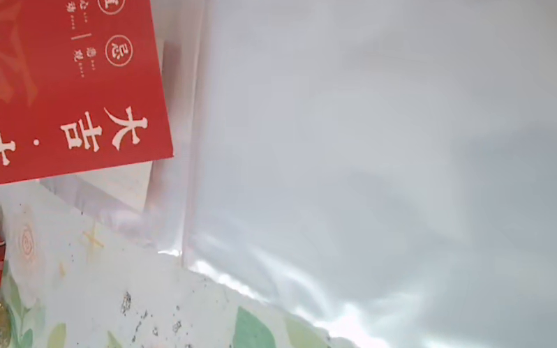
### distance from camera to the spot at pixel column 41, row 217? Write numbers in words.
Four hundred six millimetres.

### I'd like the distance from the camera to the spot at pixel column 555, row 180. Write numbers in words.
One hundred sixty millimetres.

### please estimate depth for the spot at pixel column 495, row 8
Write numbers in words.
One hundred sixty-seven millimetres.

